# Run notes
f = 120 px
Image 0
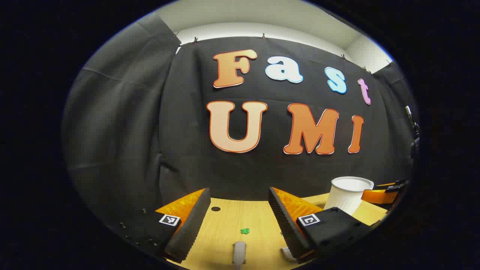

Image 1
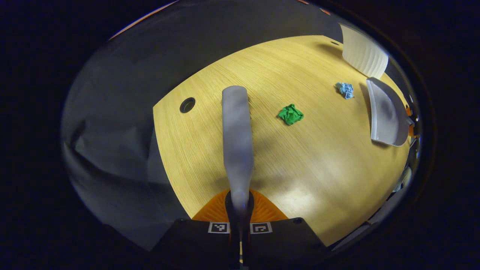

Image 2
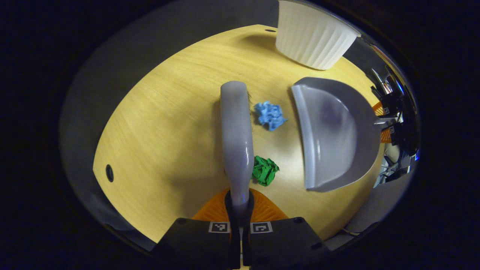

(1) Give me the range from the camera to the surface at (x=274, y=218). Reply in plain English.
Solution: About 7.6 centimetres from the camera.
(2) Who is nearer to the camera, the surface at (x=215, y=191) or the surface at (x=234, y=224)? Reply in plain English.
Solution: The surface at (x=234, y=224) is in front.
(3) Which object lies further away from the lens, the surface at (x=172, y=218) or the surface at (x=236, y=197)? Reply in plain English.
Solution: I'd go with the surface at (x=172, y=218).
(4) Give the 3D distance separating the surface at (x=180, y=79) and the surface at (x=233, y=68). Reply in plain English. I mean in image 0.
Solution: I get 34.8 centimetres.
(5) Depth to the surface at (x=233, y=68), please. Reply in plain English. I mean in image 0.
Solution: Roughly 61.8 centimetres.
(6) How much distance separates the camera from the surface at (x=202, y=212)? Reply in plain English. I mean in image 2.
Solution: 8.2 centimetres or so.
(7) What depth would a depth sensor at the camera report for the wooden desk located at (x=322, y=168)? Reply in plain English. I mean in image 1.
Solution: I'd estimate 18.1 centimetres.
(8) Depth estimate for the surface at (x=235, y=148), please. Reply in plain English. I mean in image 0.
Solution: That's 65.9 centimetres.
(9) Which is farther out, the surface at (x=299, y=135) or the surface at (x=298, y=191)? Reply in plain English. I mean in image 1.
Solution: The surface at (x=299, y=135), by depth.
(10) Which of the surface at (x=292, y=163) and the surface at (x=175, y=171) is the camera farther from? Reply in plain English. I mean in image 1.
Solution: Farther: the surface at (x=175, y=171)
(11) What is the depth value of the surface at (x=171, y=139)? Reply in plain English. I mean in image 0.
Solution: Approximately 60.8 centimetres.
